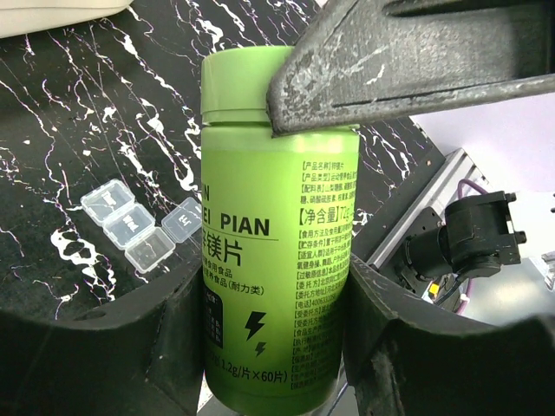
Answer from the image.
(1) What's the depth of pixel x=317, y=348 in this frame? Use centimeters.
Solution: 10.2 cm
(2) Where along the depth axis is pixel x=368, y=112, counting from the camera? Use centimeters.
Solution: 7.8 cm
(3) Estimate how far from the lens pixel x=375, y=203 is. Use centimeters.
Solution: 49.5 cm
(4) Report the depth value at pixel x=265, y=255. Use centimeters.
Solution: 9.2 cm
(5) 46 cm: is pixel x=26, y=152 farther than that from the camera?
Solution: No
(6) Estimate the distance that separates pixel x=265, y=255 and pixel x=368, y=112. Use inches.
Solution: 1.8 in
